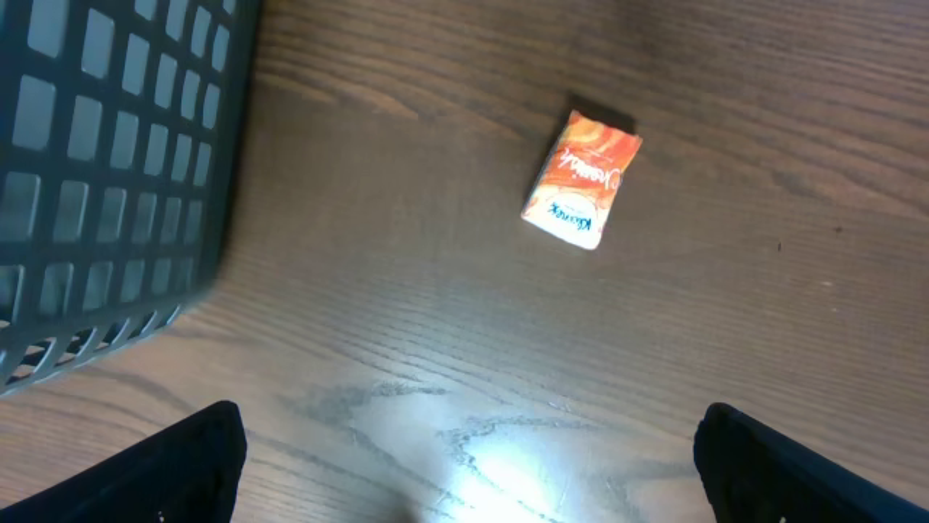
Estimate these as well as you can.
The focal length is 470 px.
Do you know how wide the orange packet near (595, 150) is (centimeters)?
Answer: 4 centimeters.
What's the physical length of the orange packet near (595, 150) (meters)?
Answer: 0.07 meters.
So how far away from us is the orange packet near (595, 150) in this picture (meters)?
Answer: 0.28 meters.
